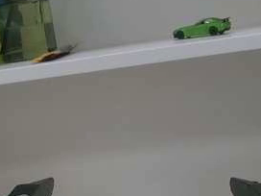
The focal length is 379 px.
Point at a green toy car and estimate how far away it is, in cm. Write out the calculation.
Location: (204, 29)
Endpoints: (173, 32), (231, 24)
Apparent size = sqrt((231 - 173)^2 + (32 - 24)^2) = 59 px
Real size: about 8.2 cm
Depth = focal length * real size / apparent size = 379 * 8.2 / 59 = 52.7 cm
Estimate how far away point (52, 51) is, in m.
0.59
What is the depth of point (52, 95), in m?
0.72
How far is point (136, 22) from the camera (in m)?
0.69
